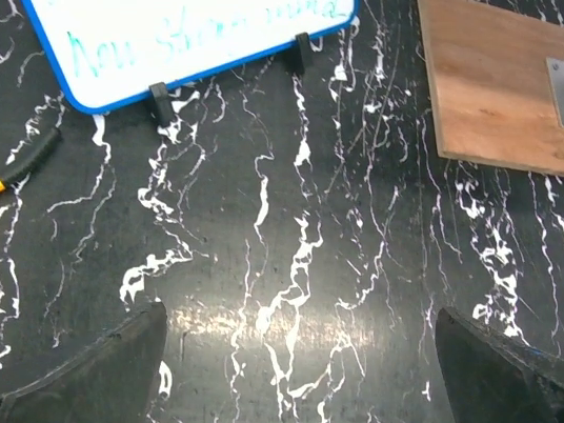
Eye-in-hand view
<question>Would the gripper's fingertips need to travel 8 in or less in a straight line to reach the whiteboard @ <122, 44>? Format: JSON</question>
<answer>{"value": false}</answer>
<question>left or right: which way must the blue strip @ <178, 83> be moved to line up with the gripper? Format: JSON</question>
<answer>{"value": "right"}</answer>
